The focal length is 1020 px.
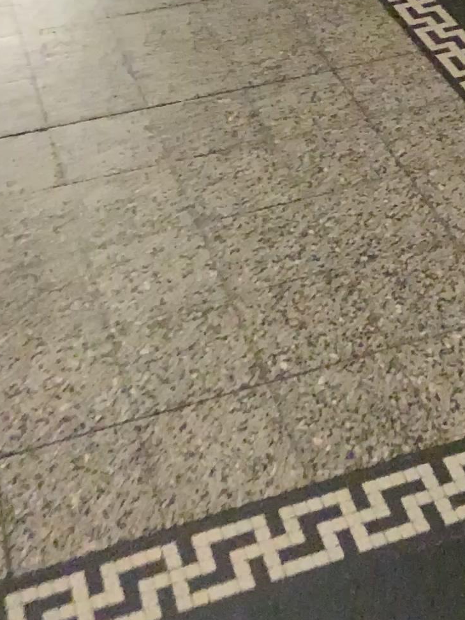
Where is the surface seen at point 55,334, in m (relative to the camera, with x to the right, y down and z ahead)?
(-0.28, 0.04, 1.64)

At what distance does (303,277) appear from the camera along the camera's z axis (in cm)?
168

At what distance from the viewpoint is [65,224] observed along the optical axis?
1837 mm

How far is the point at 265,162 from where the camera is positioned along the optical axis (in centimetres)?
193

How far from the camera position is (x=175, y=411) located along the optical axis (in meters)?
1.50

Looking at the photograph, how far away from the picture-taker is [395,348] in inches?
60.9

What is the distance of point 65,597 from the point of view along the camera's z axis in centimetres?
129

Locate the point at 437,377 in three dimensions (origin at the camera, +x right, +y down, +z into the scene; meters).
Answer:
(0.31, 0.10, 1.50)

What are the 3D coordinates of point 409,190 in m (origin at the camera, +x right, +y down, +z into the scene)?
(0.32, -0.22, 1.83)

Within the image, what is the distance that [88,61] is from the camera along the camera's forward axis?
2247mm

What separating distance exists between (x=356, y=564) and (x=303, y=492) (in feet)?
0.43

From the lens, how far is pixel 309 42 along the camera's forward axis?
7.37 feet

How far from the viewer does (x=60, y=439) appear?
4.86 ft
